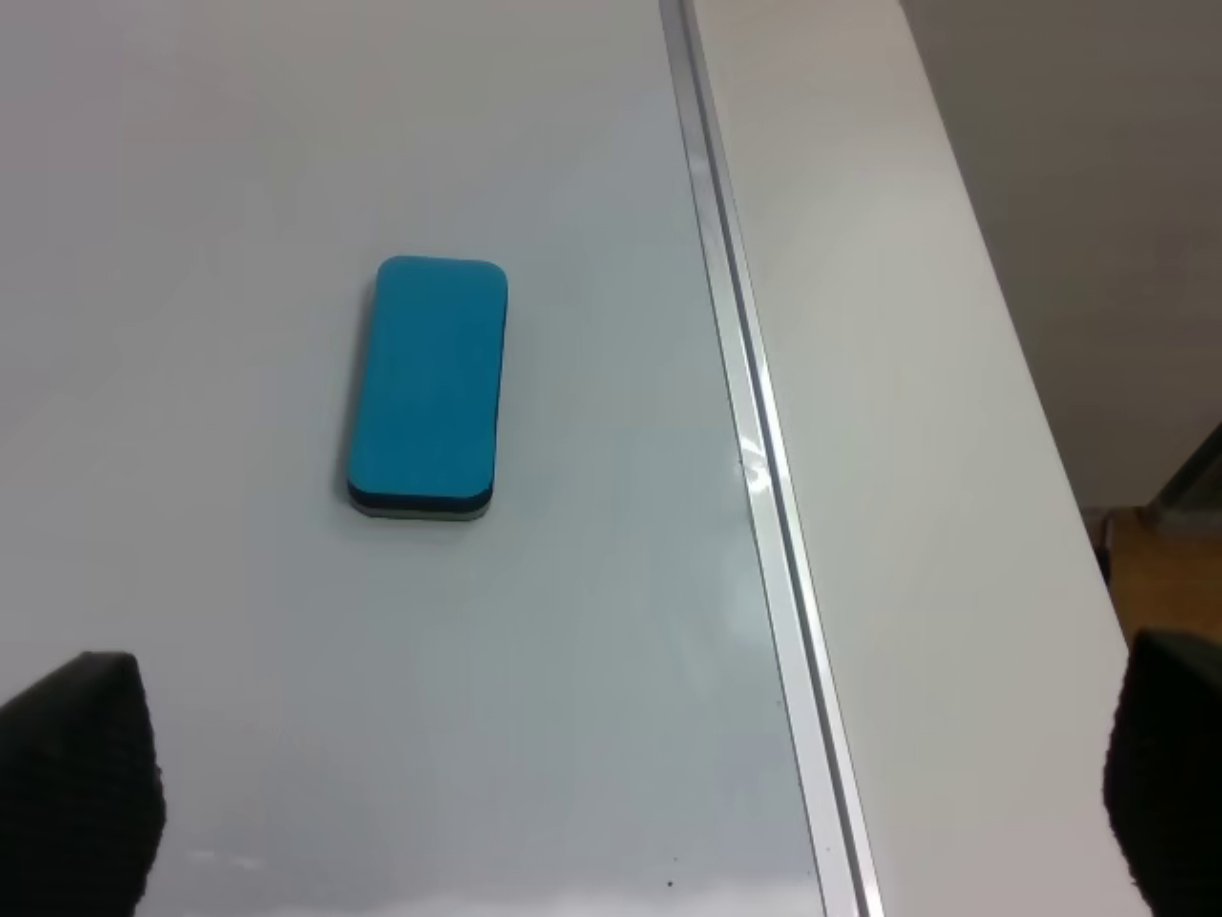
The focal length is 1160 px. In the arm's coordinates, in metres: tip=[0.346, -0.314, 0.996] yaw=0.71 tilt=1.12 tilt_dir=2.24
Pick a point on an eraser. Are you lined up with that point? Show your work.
Eraser: pixel (428, 388)
Going straight down, the gripper lands: below the image
Error right in the image ≈ -0.044 m
Error up in the image ≈ 0.255 m
Image right, in the arm's axes = (cos(yaw), sin(yaw)) = (cos(0.71), sin(0.71)) = (0.758, 0.652)
Image up, in the arm's axes = (-sin(yaw), cos(yaw)) = (-0.652, 0.758)
Move = error right × image right + error up × image up = -0.044 × (0.758, 0.652) + 0.255 × (-0.652, 0.758) = (-0.200, 0.165) m
New position = tip + move = (0.346, -0.314) + (-0.200, 0.165) = (0.146, -0.149) m
Distance to move = √((-0.200)² + 0.165²) = 0.259 m
Lined up (within 0.02 m)? 0.259 ≥ 0.02, so no
